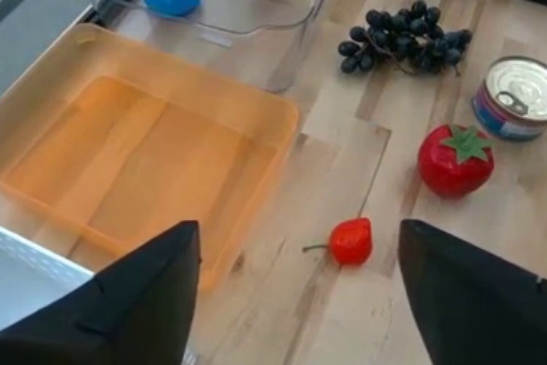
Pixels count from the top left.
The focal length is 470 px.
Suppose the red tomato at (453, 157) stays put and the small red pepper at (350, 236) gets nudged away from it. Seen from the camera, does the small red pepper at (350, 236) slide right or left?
left

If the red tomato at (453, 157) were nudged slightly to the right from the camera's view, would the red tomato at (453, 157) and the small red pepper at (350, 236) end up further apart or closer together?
further apart

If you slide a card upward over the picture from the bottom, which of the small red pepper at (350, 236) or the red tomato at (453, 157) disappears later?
the red tomato

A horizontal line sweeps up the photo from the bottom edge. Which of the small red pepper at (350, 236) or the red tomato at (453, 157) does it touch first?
the small red pepper

